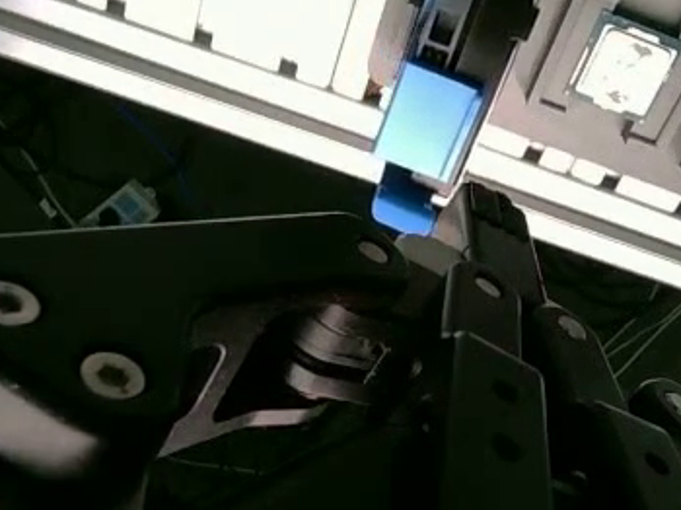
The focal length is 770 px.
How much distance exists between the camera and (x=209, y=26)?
354 mm

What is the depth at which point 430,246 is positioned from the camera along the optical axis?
0.142 m

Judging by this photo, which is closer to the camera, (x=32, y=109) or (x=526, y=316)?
(x=526, y=316)

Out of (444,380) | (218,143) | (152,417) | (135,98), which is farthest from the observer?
(218,143)

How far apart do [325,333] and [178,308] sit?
0.030 meters

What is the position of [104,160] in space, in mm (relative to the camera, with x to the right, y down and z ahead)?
(-393, -157, 1345)

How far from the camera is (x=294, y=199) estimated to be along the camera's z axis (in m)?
1.326

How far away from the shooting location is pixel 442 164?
19.7 centimetres

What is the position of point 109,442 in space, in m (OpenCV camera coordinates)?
(-0.020, 0.017, 0.070)

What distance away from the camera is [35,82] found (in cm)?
129.6

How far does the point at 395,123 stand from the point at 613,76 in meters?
0.163

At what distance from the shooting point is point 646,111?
321mm

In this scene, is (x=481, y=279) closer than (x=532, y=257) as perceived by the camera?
Yes

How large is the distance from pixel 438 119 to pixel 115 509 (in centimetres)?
13.7

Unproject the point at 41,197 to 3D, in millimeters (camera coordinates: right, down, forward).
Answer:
(-514, -98, 1396)

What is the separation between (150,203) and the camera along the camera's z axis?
1.367 meters

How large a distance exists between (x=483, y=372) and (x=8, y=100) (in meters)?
1.367

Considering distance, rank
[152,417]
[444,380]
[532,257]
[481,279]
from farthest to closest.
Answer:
[532,257]
[481,279]
[444,380]
[152,417]

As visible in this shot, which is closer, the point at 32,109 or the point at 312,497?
the point at 312,497

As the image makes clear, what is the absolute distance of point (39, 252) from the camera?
8.5cm

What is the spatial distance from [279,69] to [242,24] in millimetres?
25

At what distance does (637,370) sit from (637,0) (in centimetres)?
124.0

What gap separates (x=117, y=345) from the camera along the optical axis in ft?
0.256
